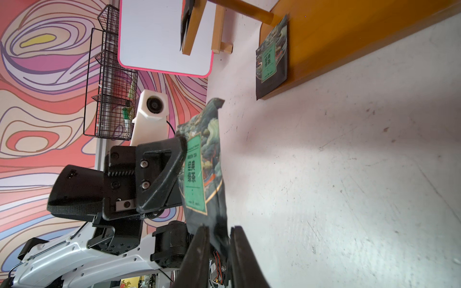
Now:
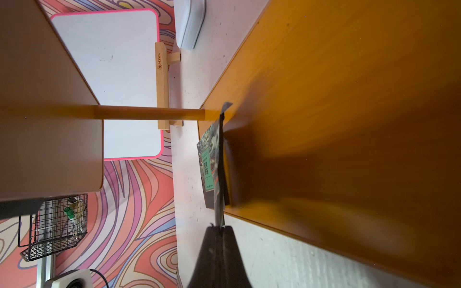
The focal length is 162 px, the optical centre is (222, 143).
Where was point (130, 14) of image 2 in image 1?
out of view
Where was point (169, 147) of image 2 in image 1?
[204, 86]
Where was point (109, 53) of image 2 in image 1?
out of view
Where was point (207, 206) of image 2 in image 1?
[258, 97]
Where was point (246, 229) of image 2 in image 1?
[300, 93]
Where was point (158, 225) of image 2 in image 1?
hidden
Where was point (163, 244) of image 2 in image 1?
hidden
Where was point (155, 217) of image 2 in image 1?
hidden
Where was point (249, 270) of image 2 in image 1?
[296, 122]
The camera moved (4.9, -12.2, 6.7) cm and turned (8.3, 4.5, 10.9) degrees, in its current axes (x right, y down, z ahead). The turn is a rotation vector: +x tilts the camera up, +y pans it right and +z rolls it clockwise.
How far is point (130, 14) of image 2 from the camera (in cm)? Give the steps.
Same point in image 1: out of view, so can't triangulate
Depth by eye: about 40.7 cm
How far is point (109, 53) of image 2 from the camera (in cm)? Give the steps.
Same point in image 1: out of view, so can't triangulate
Depth by eye: about 40.3 cm
